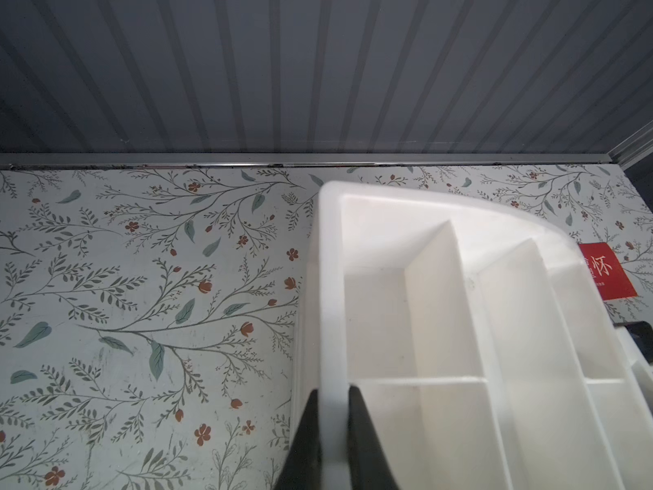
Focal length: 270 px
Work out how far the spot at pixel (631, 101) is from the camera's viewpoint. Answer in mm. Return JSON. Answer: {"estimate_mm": 484}
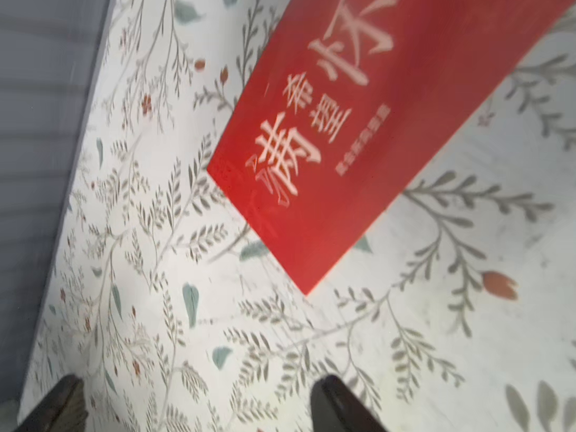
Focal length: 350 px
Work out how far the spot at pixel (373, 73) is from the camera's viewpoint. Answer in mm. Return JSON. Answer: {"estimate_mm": 152}
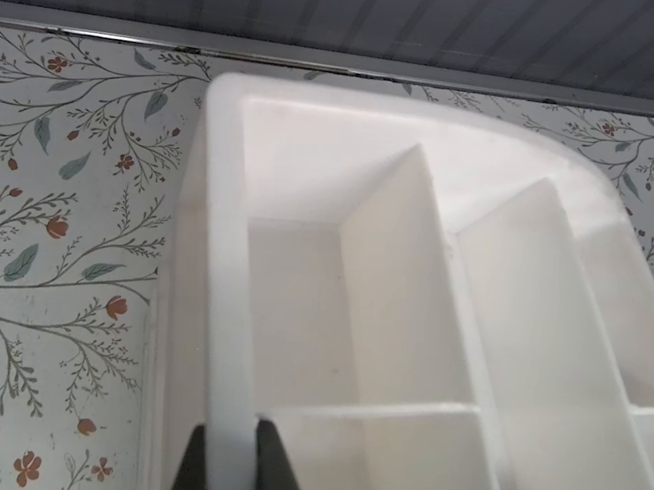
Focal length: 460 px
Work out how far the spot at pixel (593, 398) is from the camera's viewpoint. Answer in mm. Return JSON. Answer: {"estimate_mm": 184}
